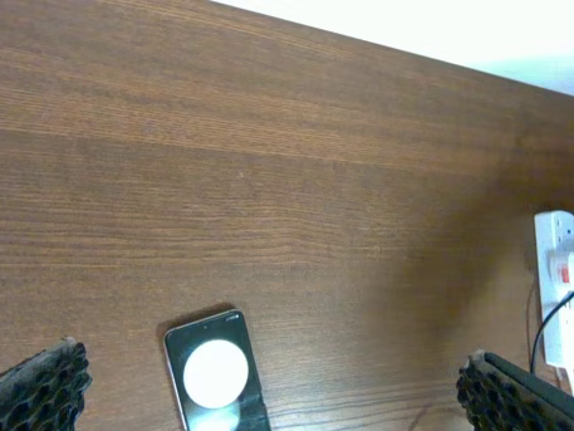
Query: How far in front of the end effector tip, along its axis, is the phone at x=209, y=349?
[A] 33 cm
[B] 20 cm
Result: [B]
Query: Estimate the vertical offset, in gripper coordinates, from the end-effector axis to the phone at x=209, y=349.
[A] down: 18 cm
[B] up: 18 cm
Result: [A]
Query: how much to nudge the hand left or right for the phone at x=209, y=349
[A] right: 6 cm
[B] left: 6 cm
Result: [B]
